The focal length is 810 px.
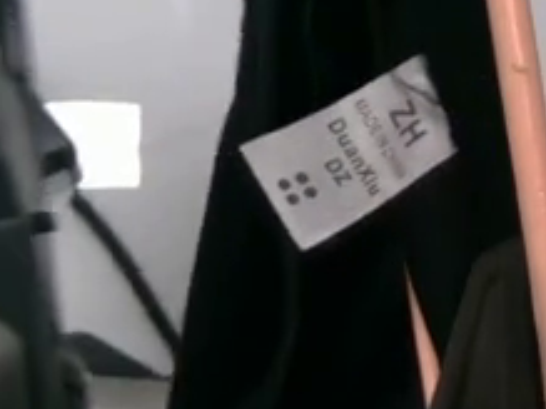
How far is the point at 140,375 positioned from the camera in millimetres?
866

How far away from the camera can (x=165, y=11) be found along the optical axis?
1423mm

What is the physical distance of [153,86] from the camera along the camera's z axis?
134.6 centimetres

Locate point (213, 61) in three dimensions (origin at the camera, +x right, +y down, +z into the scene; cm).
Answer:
(-8.7, -22.9, 139.3)

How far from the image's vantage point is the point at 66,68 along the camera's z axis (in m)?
1.345

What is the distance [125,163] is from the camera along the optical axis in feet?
4.175

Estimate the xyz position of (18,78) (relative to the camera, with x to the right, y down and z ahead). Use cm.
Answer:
(-11.0, -5.5, 40.6)

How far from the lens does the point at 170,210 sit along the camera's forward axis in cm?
123.7

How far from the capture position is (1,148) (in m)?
0.370

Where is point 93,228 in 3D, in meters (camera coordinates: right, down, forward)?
(-0.238, 0.036, 1.207)

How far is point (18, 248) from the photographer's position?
0.369 m

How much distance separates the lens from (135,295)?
3.795ft
